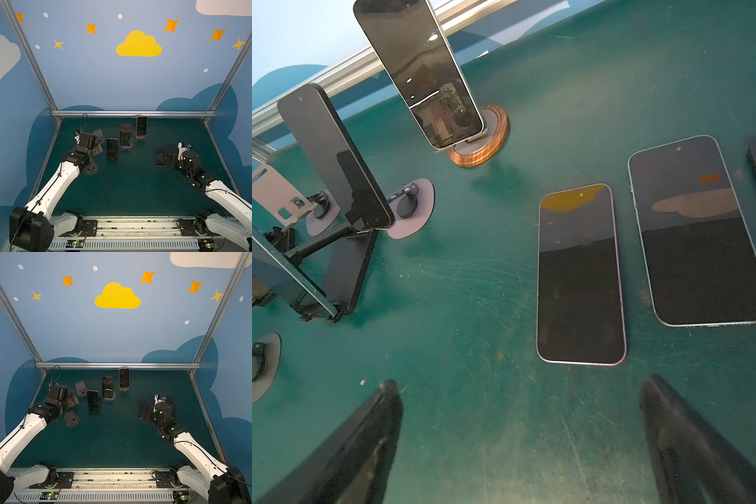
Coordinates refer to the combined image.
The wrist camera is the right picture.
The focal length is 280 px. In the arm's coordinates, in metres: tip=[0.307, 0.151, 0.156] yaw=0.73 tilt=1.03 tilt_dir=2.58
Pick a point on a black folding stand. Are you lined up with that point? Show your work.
Black folding stand: pixel (349, 270)
Going straight down, the gripper lands at: (593, 395)
Error right in the picture ≈ -0.302 m
Error up in the picture ≈ 0.140 m
Picture right, in the arm's axes = (cos(yaw), sin(yaw)) = (cos(0.73), sin(0.73)) = (0.745, 0.667)
Picture up, in the arm's axes = (-sin(yaw), cos(yaw)) = (-0.667, 0.745)
Move = error right · picture right + error up · picture up = -0.302 · (0.745, 0.667) + 0.140 · (-0.667, 0.745) = (-0.318, -0.097) m
New position = tip + move = (0.307, 0.151) + (-0.318, -0.097) = (-0.011, 0.054) m
Distance to move = √((-0.318)² + (-0.097)²) = 0.332 m
Lined up (within 0.02 m)? 0.332 ≥ 0.02, so no
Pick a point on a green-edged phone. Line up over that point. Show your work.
Green-edged phone: pixel (266, 266)
Going straight down, the gripper lands at: (593, 395)
Error right in the picture ≈ -0.309 m
Error up in the picture ≈ 0.114 m
Picture right, in the arm's axes = (cos(yaw), sin(yaw)) = (cos(0.73), sin(0.73)) = (0.745, 0.667)
Picture up, in the arm's axes = (-sin(yaw), cos(yaw)) = (-0.667, 0.745)
Move = error right · picture right + error up · picture up = -0.309 · (0.745, 0.667) + 0.114 · (-0.667, 0.745) = (-0.306, -0.121) m
New position = tip + move = (0.307, 0.151) + (-0.306, -0.121) = (0.001, 0.030) m
Distance to move = √((-0.306)² + (-0.121)²) = 0.329 m
Already lined up (within 0.02 m)? 0.329 ≥ 0.02, so no
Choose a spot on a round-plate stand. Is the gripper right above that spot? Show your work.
Round-plate stand: pixel (410, 209)
Going straight down, the gripper lands at: (593, 395)
Error right in the picture ≈ -0.209 m
Error up in the picture ≈ 0.204 m
Picture right, in the arm's axes = (cos(yaw), sin(yaw)) = (cos(0.73), sin(0.73)) = (0.745, 0.667)
Picture up, in the arm's axes = (-sin(yaw), cos(yaw)) = (-0.667, 0.745)
Move = error right · picture right + error up · picture up = -0.209 · (0.745, 0.667) + 0.204 · (-0.667, 0.745) = (-0.292, 0.013) m
New position = tip + move = (0.307, 0.151) + (-0.292, 0.013) = (0.015, 0.164) m
Distance to move = √((-0.292)² + 0.013²) = 0.292 m
Lined up (within 0.02 m)? 0.292 ≥ 0.02, so no
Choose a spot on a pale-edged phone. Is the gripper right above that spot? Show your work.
Pale-edged phone: pixel (423, 73)
Going straight down, the gripper lands at: (593, 395)
Error right in the picture ≈ -0.112 m
Error up in the picture ≈ 0.269 m
Picture right, in the arm's axes = (cos(yaw), sin(yaw)) = (cos(0.73), sin(0.73)) = (0.745, 0.667)
Picture up, in the arm's axes = (-sin(yaw), cos(yaw)) = (-0.667, 0.745)
Move = error right · picture right + error up · picture up = -0.112 · (0.745, 0.667) + 0.269 · (-0.667, 0.745) = (-0.263, 0.126) m
New position = tip + move = (0.307, 0.151) + (-0.263, 0.126) = (0.044, 0.277) m
Distance to move = √((-0.263)² + 0.126²) = 0.292 m
Lined up (within 0.02 m)? 0.292 ≥ 0.02, so no
